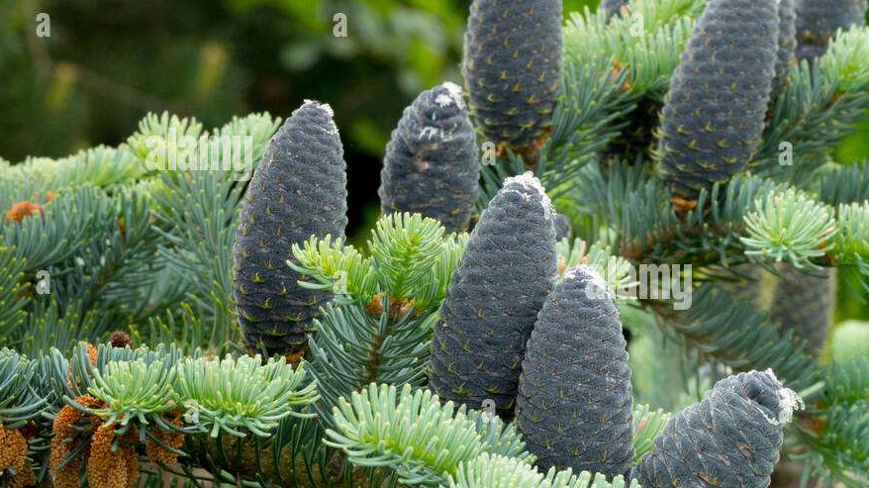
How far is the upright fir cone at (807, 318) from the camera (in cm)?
136.5
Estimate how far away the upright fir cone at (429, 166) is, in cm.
119.2
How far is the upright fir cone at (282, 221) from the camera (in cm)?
115.9
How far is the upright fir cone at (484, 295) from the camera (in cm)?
113.5
